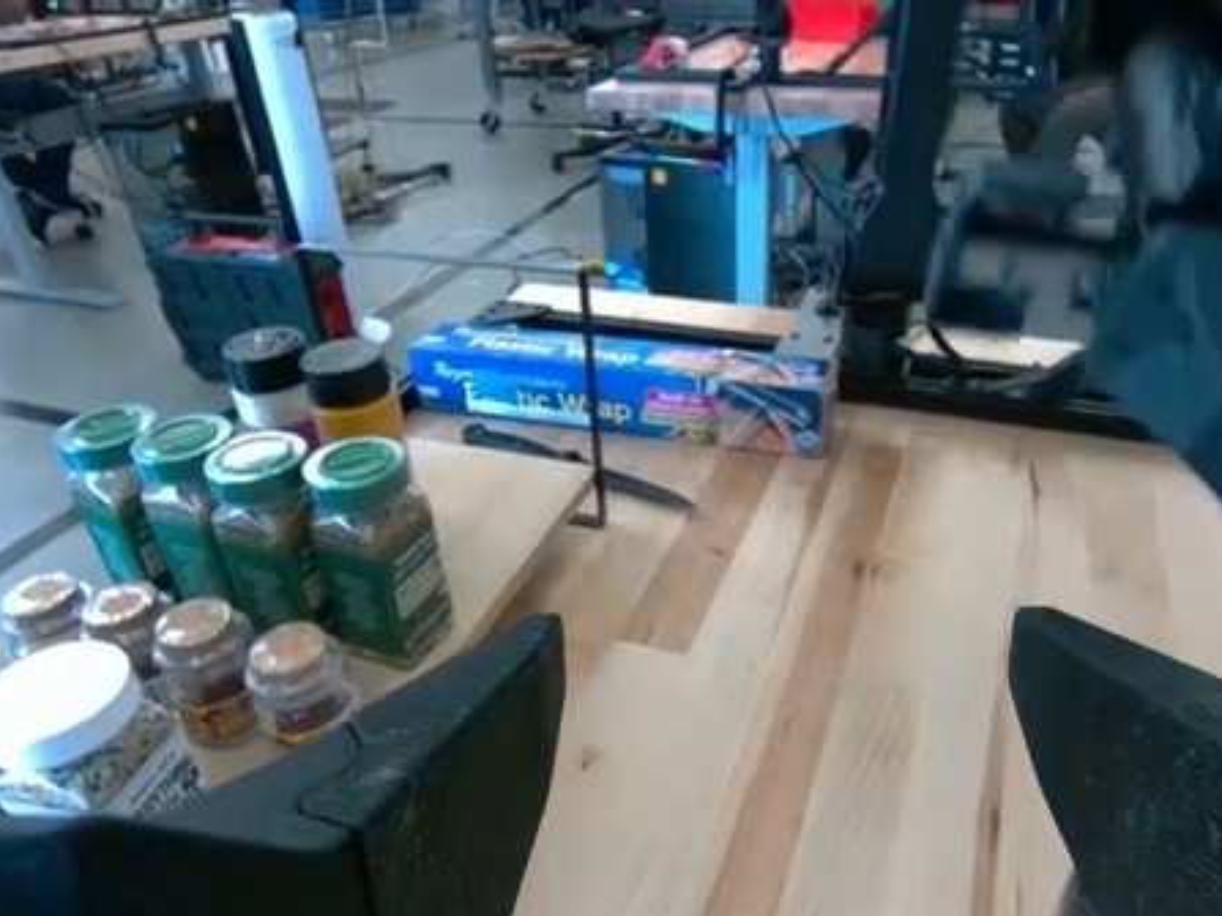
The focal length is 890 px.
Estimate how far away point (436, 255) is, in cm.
356.9
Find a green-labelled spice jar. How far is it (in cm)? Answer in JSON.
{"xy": [99, 436], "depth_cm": 42.0}
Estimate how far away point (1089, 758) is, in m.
0.088
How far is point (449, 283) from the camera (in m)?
3.445
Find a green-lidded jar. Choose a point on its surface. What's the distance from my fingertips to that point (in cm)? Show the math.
Where the fingertips would meet: at (779, 655), depth ≈ 11.0 cm
Green-lidded jar: at (378, 556), depth ≈ 39.7 cm
Ahead = object depth - fingertip depth = 39.7 - 11.0 = 28.7 cm
Right of the fingertips ≈ -15.3 cm
Down from the fingertips ≈ 0.6 cm
Total distance = √(ahead² + right² + down²) = √(28.7² + (-15.3)² + 0.6²) = 32.5 cm
